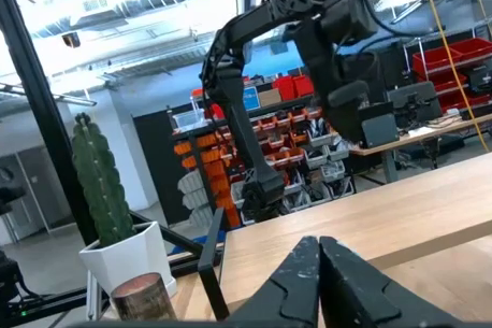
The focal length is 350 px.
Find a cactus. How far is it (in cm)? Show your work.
Position in the image: (93, 159)
Opposite edges: (78, 114), (119, 241)
Size in pixels = √((119 - 78)² + (241 - 114)²) = 133 px
Real size ≈ 23.6 cm
Distance = focal length × real size / size in pixels = 350 × 23.6 / 133 = 62.1 cm
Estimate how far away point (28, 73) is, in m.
0.648
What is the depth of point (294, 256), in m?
0.089
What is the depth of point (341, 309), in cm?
7.6
